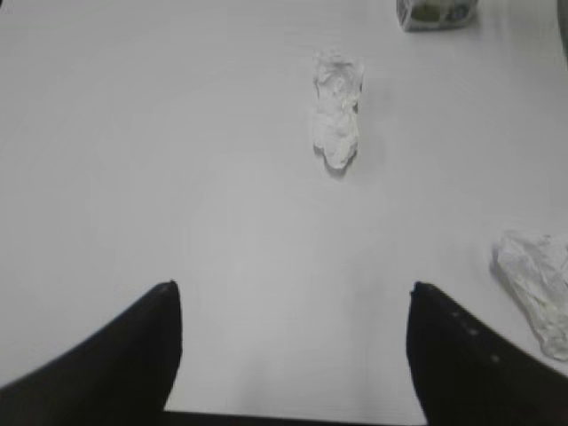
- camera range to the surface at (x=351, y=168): 35.3 centimetres.
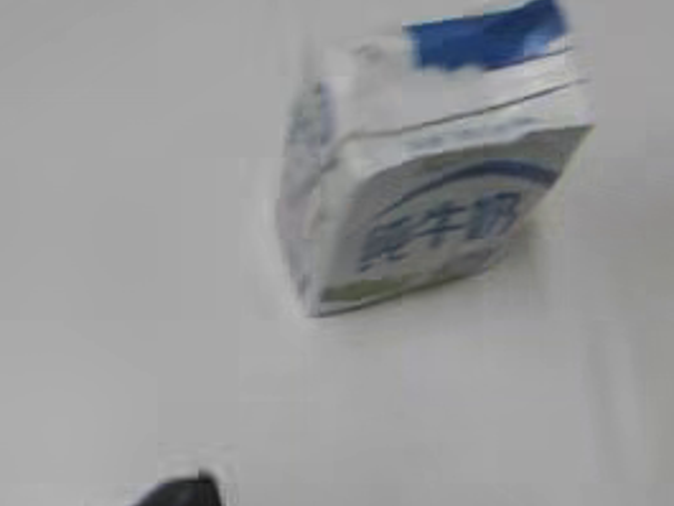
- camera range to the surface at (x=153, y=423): 35.8 centimetres.
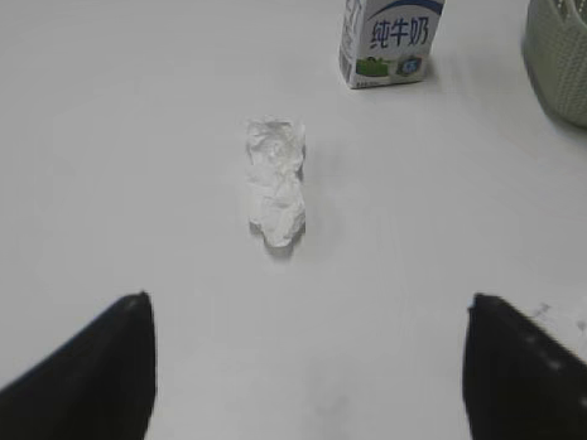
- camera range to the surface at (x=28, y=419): 7.9 centimetres.
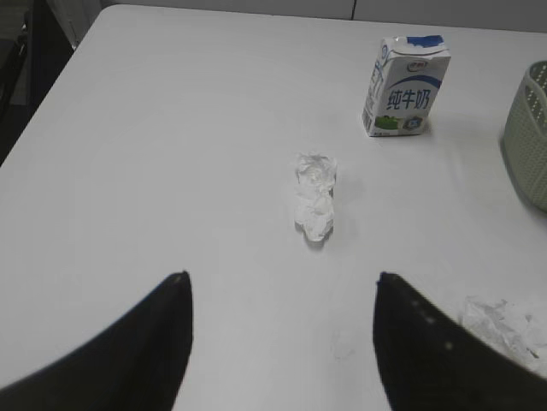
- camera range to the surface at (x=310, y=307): 34.4 centimetres.
